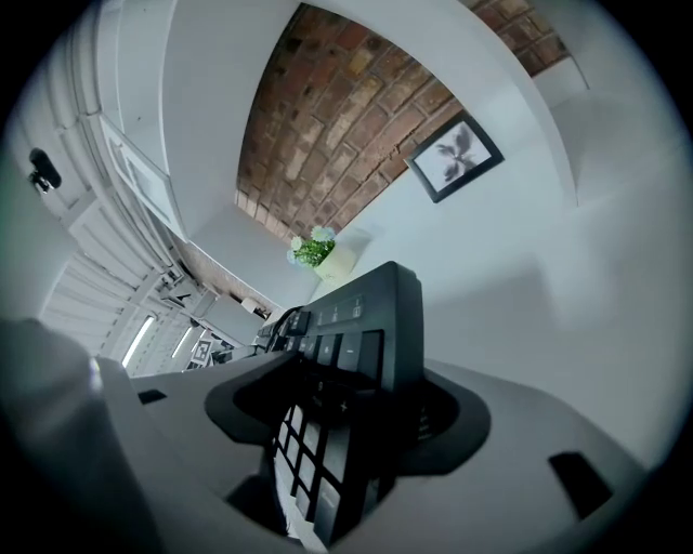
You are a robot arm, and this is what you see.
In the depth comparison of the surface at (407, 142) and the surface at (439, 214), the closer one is the surface at (439, 214).
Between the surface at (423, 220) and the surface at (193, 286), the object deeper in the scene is the surface at (193, 286).
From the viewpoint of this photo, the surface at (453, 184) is 25.3 cm away.
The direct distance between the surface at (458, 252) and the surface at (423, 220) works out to 14.1 cm.
